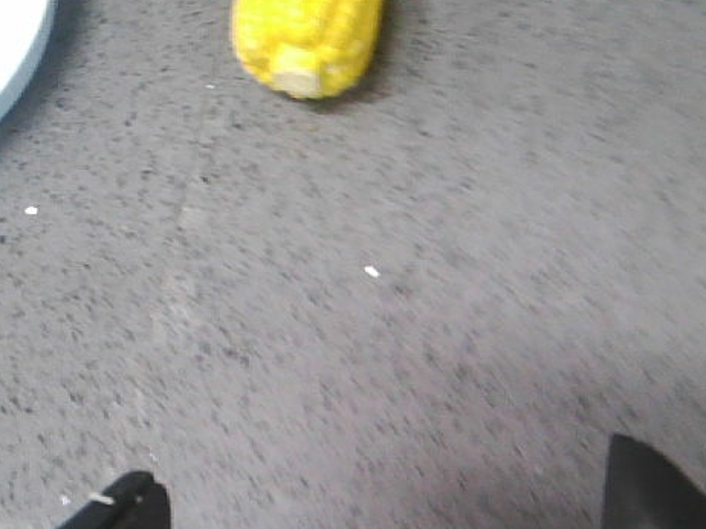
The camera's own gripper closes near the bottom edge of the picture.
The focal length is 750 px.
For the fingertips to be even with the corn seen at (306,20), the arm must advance 167 mm.
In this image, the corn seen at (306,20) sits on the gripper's left.
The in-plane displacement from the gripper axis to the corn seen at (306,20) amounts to 27 mm to the left and 74 mm up.
